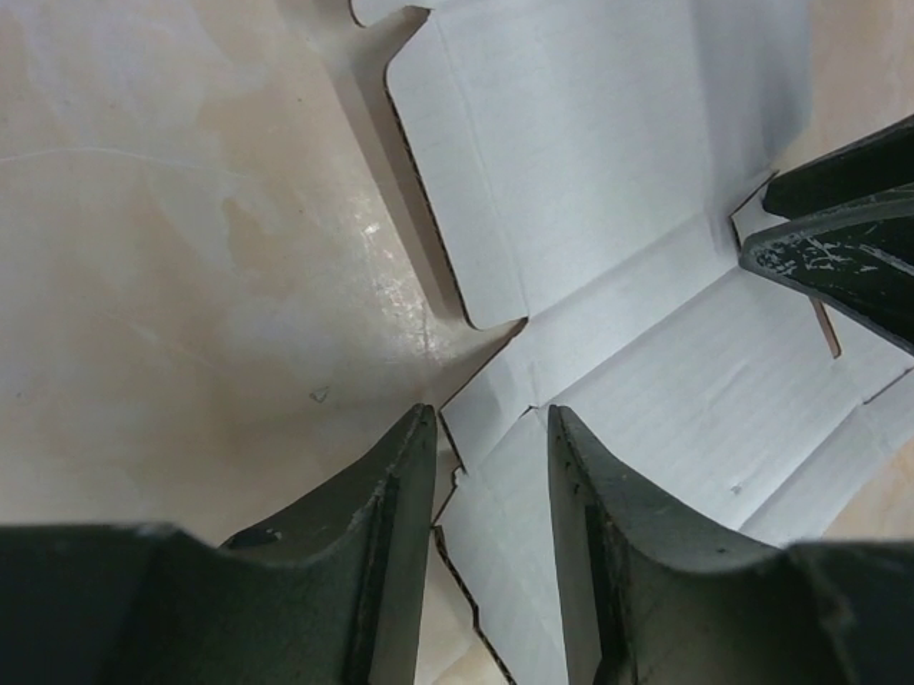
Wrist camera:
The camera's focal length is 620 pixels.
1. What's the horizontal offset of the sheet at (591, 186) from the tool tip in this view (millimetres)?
right: 28 millimetres
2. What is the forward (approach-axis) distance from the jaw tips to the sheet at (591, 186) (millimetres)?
around 64 millimetres
